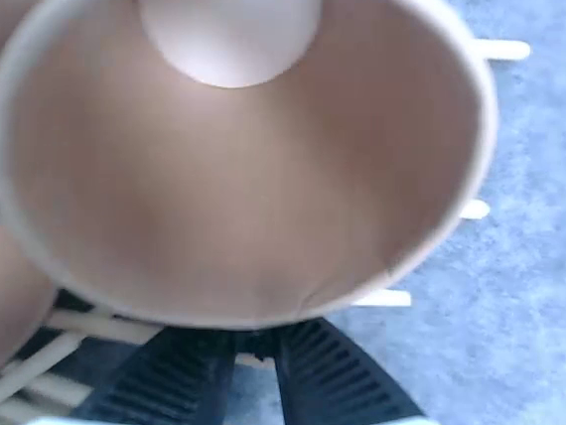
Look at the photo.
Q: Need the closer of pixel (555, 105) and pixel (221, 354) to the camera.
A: pixel (221, 354)
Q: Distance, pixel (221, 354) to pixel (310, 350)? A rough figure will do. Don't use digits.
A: twenty millimetres
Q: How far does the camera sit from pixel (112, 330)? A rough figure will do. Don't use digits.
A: one hundred twenty-six millimetres
